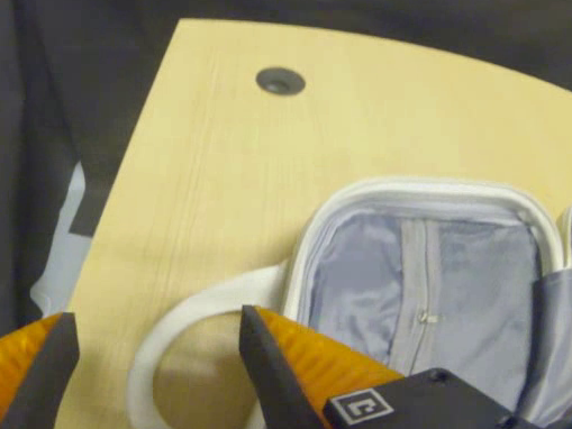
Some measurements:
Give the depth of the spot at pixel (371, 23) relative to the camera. It's 66.9 cm away.
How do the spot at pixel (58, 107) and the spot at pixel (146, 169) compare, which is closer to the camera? The spot at pixel (146, 169) sits closer.
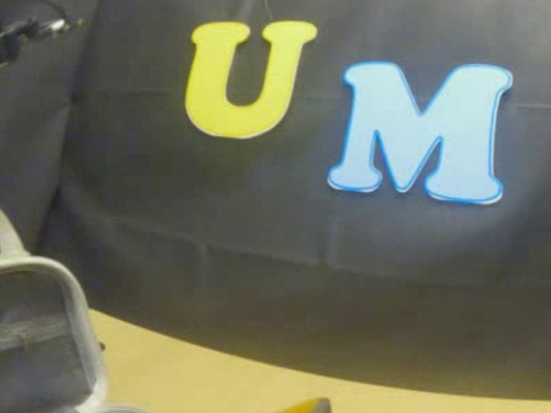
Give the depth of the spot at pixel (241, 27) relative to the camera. It's 100.3 cm away.
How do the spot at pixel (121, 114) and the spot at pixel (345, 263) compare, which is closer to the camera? The spot at pixel (345, 263) sits closer.
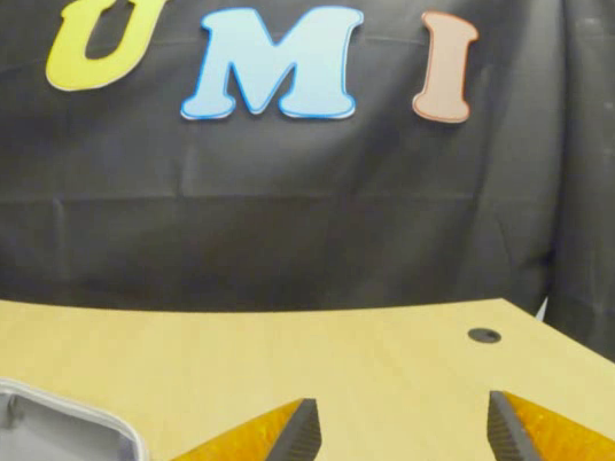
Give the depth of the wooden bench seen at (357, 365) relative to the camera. It's 47.9 cm away.
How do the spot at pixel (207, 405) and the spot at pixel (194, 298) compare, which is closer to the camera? The spot at pixel (207, 405) sits closer.
